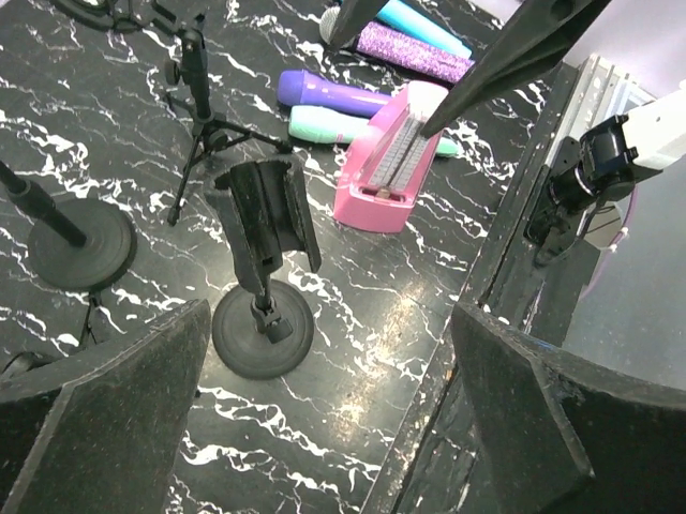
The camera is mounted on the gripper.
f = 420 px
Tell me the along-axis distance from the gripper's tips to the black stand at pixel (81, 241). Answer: 22.2cm or so.
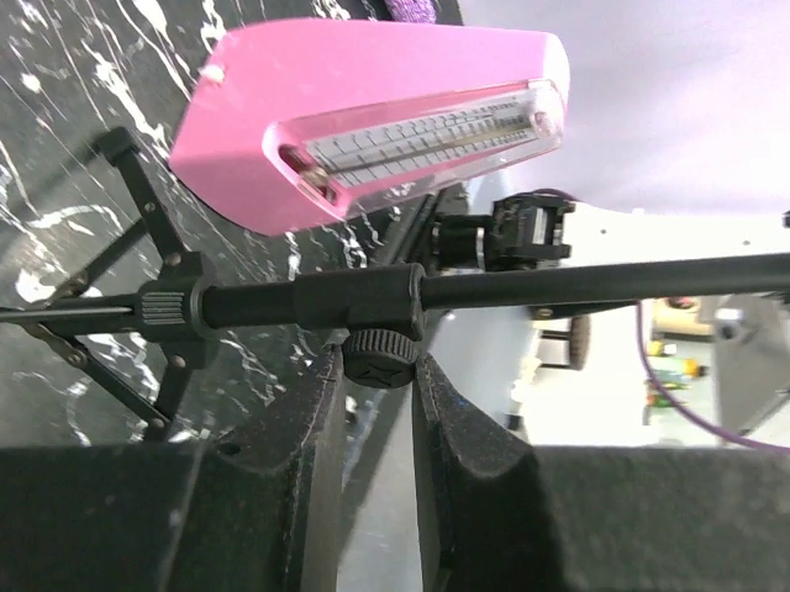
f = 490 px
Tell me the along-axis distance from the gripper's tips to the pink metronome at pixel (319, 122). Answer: 14.1cm or so.
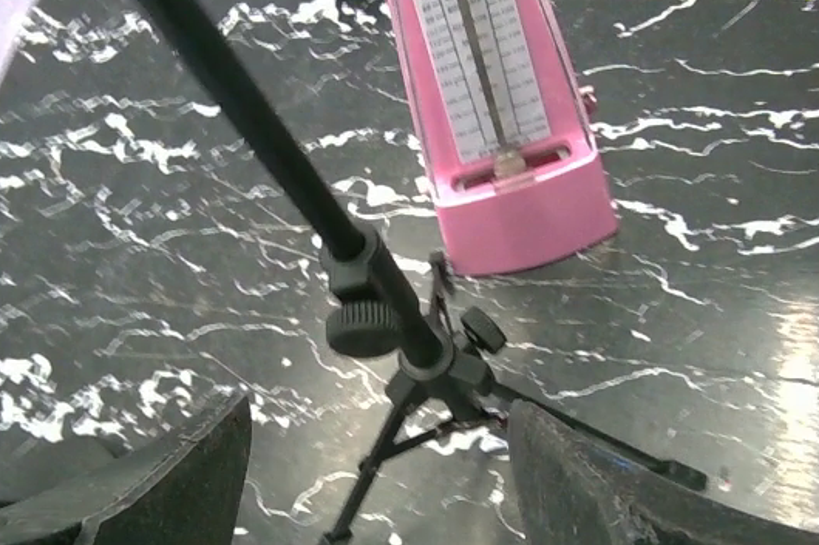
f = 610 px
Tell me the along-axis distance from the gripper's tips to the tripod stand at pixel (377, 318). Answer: 3.4cm or so.
